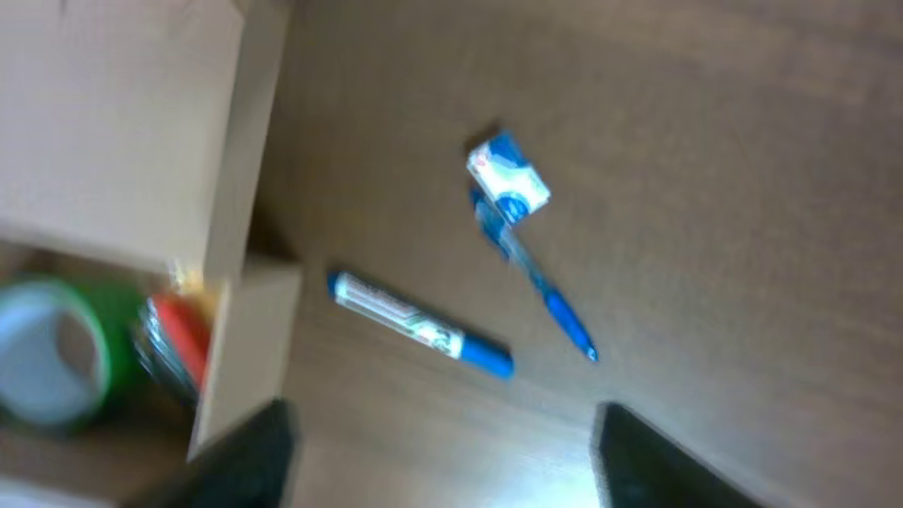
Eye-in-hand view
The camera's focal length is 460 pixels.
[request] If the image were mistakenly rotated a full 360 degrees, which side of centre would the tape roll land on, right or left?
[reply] left
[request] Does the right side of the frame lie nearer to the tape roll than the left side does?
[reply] no
